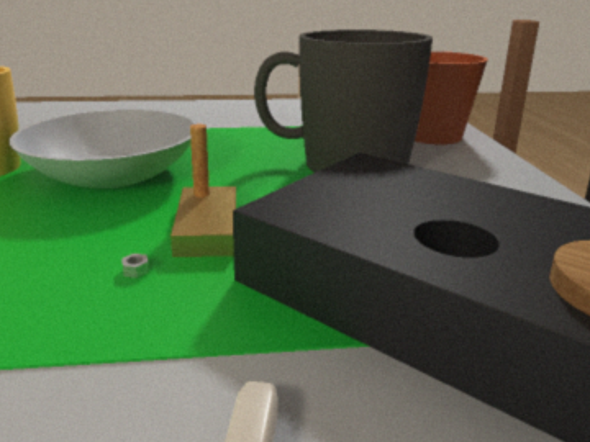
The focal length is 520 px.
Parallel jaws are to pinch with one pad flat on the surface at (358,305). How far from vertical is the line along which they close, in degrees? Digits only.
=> 90
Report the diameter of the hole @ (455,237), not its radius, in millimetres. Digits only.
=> 35
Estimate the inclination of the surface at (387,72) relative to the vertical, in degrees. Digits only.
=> 2
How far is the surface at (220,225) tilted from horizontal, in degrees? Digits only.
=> 0
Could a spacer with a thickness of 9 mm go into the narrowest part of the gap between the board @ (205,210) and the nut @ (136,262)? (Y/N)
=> Y
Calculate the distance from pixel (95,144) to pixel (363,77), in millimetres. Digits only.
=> 235
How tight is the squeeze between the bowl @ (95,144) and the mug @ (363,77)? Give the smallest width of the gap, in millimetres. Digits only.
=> 50
